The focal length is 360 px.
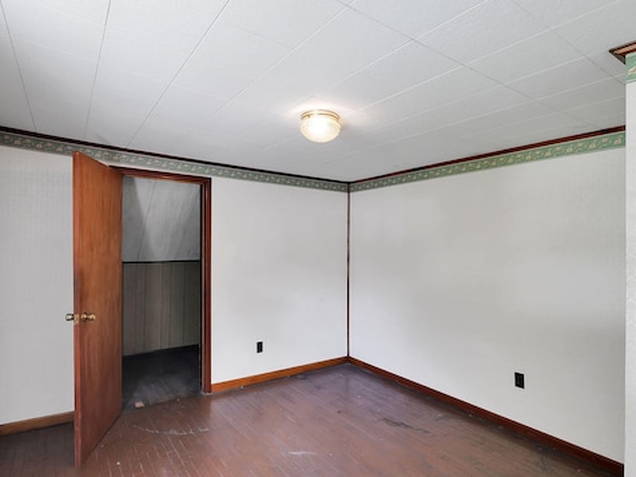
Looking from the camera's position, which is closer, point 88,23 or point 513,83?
point 88,23

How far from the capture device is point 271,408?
10.7ft

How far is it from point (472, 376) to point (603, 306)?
1.20m

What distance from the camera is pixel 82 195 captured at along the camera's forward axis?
7.61ft

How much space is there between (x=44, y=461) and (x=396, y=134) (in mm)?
3343

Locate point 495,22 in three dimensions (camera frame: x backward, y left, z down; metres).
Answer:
(-1.32, -0.64, -0.79)

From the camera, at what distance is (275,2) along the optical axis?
46.5 inches

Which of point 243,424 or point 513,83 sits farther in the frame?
point 243,424

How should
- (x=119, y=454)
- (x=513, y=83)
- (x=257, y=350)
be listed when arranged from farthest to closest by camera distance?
(x=257, y=350), (x=119, y=454), (x=513, y=83)

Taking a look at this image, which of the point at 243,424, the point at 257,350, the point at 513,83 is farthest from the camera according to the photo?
the point at 257,350

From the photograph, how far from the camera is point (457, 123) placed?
95.7 inches

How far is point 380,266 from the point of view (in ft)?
13.8

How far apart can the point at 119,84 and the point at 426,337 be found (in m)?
3.36

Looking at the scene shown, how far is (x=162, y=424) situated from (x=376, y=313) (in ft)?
8.10

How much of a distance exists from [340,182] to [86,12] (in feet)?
11.7

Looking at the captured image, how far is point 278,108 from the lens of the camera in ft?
6.94

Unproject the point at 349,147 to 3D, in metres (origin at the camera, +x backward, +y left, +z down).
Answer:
(-3.00, -0.25, -0.77)

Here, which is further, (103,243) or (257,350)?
(257,350)

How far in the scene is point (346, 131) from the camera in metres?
2.56

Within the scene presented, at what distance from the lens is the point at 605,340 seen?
101 inches

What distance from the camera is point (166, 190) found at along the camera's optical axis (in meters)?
3.90

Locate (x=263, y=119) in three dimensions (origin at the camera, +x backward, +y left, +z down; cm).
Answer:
(-231, 36, -78)

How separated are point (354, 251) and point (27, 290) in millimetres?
3337
